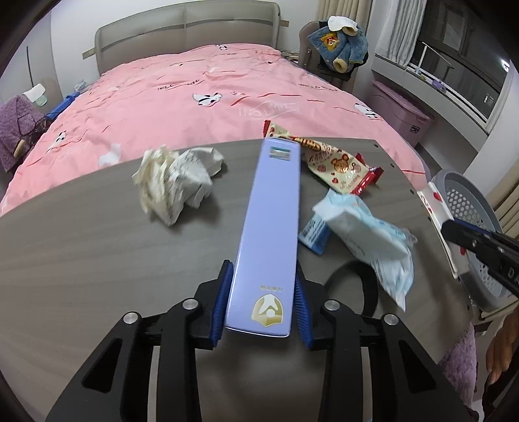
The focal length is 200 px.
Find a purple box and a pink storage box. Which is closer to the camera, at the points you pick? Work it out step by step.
Purple box: pixel (262, 291), depth ~ 9.2 cm
Pink storage box: pixel (395, 109), depth ~ 129.0 cm
Depths: 9.2 < 129.0
Closer: purple box
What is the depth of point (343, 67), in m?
0.987
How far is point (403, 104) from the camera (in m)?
1.159
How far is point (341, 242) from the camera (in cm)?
16.2
